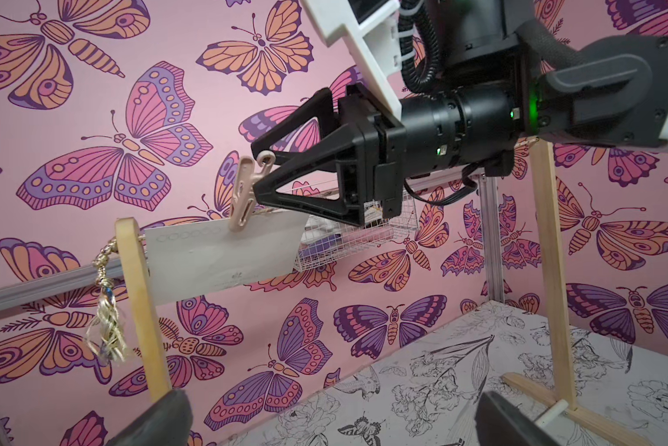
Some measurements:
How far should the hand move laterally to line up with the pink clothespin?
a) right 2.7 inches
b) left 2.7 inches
b
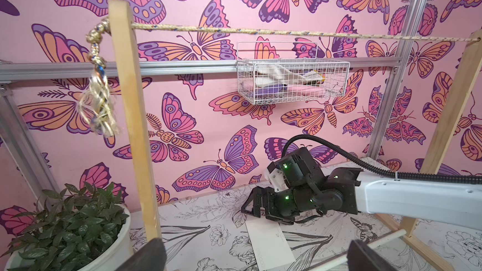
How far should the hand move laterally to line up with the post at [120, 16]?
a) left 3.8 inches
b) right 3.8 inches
a
